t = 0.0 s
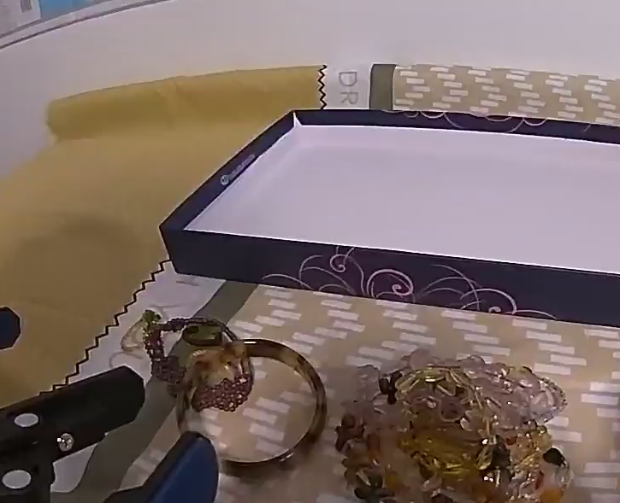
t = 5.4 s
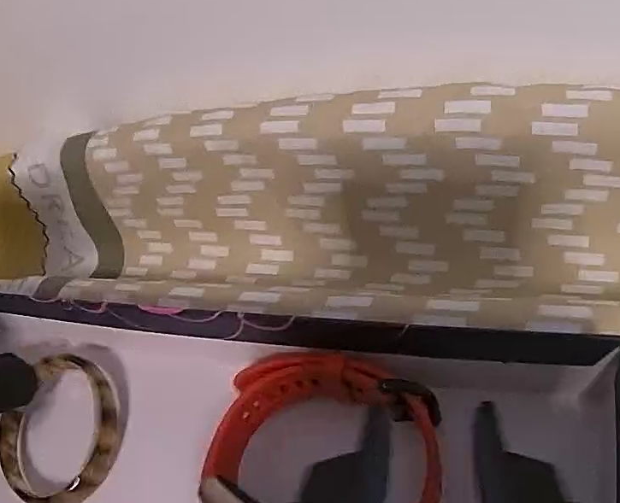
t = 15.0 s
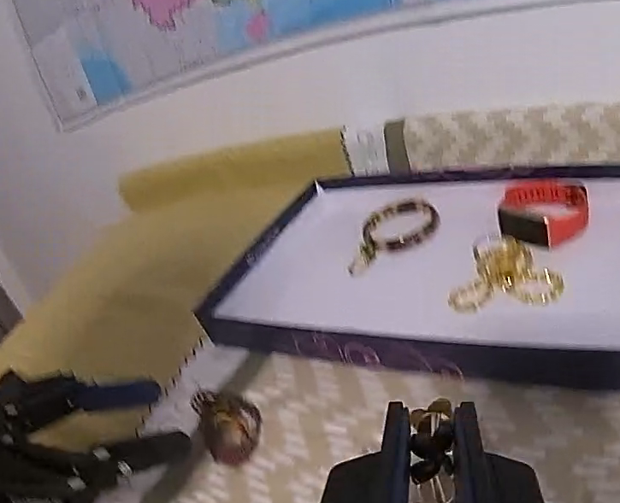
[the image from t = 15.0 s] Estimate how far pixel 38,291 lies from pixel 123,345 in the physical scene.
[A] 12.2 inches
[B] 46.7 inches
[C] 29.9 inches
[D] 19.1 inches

B

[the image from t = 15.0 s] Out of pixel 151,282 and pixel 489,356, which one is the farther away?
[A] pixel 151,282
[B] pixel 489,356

A

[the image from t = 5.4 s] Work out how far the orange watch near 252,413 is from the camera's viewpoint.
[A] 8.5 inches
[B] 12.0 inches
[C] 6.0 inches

C

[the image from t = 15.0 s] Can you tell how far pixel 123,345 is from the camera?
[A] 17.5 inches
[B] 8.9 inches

A

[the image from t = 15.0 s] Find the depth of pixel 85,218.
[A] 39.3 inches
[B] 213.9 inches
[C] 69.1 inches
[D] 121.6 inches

A

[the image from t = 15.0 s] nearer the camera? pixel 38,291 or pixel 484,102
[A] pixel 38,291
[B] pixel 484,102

B

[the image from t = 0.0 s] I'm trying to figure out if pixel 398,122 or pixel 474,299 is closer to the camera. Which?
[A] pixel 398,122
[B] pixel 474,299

B

